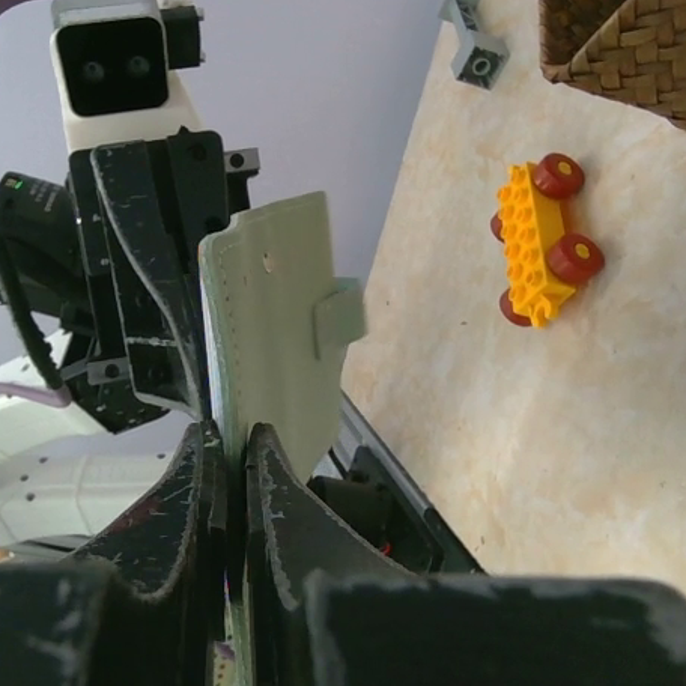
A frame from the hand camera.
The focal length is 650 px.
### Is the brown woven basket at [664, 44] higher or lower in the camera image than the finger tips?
higher

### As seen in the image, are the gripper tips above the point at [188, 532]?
yes

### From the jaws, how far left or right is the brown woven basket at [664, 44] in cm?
right: 17.3 cm

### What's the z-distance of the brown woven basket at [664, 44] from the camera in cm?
26.4 cm

